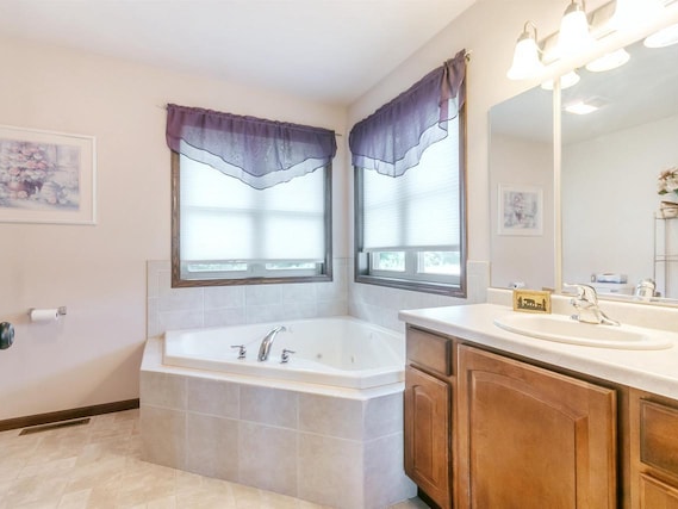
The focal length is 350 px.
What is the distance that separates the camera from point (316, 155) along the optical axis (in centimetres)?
296

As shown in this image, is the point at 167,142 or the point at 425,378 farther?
the point at 167,142

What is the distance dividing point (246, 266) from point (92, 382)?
50.8 inches

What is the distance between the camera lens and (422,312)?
1.44 metres

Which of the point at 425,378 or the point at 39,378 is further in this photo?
the point at 39,378

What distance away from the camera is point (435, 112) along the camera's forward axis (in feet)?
6.67

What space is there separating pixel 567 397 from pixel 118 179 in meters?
2.76

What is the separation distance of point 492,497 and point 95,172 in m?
2.81

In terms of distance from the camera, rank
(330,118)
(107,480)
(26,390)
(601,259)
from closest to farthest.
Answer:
(601,259)
(107,480)
(26,390)
(330,118)

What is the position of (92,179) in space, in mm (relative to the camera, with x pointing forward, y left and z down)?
(2341, 1660, -506)

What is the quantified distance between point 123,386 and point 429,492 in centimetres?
216

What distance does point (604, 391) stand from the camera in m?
0.80

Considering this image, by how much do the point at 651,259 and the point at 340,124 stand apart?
8.23 feet

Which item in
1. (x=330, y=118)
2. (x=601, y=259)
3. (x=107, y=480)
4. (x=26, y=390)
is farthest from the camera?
(x=330, y=118)

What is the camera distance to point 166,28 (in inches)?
80.9

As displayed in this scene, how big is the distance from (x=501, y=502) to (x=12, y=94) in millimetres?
3284

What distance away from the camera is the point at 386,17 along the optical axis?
1952 millimetres

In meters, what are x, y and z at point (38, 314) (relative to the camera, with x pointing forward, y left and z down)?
(2.14, 1.84, 0.37)

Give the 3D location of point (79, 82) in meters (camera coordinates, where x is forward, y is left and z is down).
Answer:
(2.32, 1.73, -1.15)

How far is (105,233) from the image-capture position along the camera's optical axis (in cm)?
238

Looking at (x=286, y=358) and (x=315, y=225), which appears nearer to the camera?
(x=286, y=358)

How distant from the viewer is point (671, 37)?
3.72 ft

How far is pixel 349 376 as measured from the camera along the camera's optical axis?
1.58 meters
